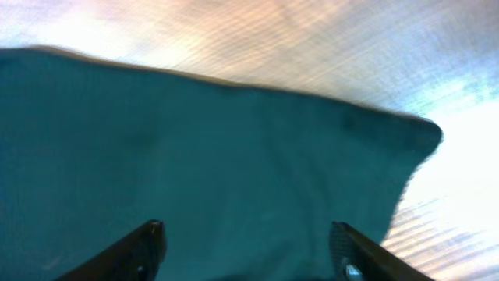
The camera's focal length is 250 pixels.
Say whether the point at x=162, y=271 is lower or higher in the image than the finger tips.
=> lower
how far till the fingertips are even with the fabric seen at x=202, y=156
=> about 0.109 m
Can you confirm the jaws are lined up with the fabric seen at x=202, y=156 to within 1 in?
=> no
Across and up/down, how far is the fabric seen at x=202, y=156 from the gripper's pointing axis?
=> 0.037 m left and 0.026 m down
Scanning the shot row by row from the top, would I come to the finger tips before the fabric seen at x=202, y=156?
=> no
